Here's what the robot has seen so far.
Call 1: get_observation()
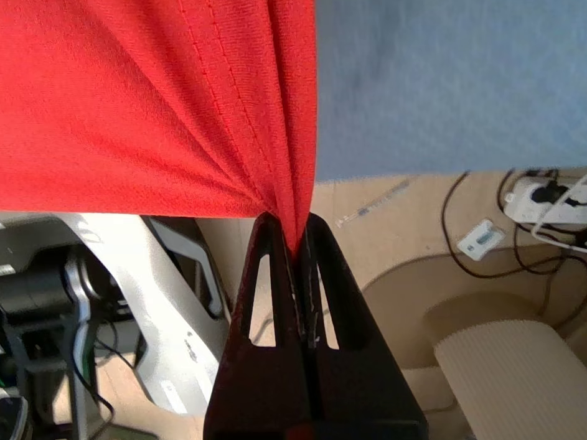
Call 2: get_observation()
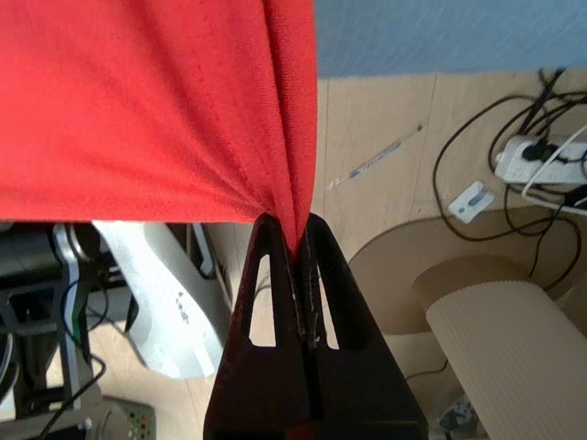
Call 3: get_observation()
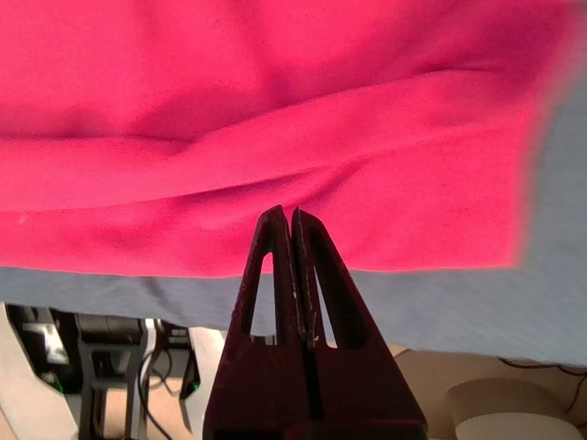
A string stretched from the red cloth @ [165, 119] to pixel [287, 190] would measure 49 millimetres.
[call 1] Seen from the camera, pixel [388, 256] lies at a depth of 922 millimetres.
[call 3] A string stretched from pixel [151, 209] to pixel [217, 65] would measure 59 millimetres.
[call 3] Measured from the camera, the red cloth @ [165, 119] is 136 millimetres away.
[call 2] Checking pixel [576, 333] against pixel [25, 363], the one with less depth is pixel [25, 363].
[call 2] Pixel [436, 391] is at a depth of 1310 millimetres.
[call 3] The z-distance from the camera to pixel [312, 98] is 143 millimetres.
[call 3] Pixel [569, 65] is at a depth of 138 millimetres.
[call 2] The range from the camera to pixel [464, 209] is 922 millimetres.
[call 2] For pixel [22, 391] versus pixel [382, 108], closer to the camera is pixel [22, 391].
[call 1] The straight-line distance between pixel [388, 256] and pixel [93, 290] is 612 millimetres.
